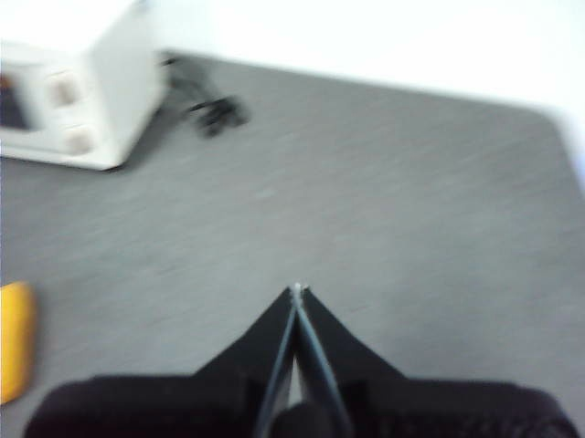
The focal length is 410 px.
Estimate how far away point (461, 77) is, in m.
0.831
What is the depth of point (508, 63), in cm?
79.3
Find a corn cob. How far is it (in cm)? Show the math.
Position in the image: (15, 350)
Edge pixels: (18, 281), (18, 397)
Size in the image = 397 − 281 = 116 px
True size ≈ 12.2 cm
Depth = focal length × true size / size in the image = 410 × 12.2 / 116 = 43.1 cm
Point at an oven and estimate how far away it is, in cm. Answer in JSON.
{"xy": [78, 101], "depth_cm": 47.8}
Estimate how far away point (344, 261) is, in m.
0.553
